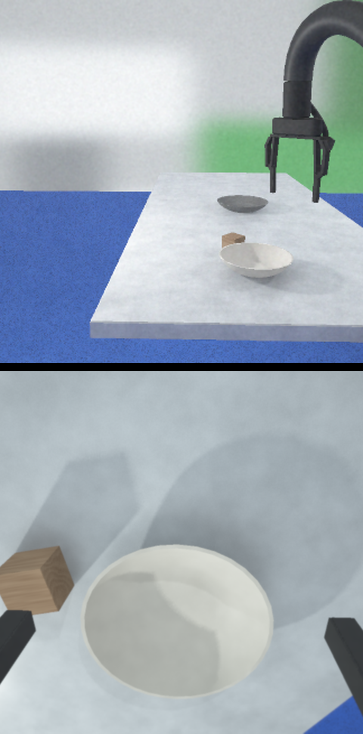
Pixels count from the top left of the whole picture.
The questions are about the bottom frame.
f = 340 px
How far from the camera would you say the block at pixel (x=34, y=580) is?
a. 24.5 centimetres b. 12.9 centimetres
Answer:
a. 24.5 centimetres
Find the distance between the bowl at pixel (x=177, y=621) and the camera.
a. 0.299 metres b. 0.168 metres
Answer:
a. 0.299 metres
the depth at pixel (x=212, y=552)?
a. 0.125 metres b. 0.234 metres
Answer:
b. 0.234 metres
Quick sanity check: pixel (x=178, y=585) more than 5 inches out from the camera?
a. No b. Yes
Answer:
b. Yes
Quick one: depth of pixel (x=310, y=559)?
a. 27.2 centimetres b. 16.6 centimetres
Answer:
a. 27.2 centimetres
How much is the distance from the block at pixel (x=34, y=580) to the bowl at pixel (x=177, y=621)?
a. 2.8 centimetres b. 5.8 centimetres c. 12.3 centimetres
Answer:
c. 12.3 centimetres
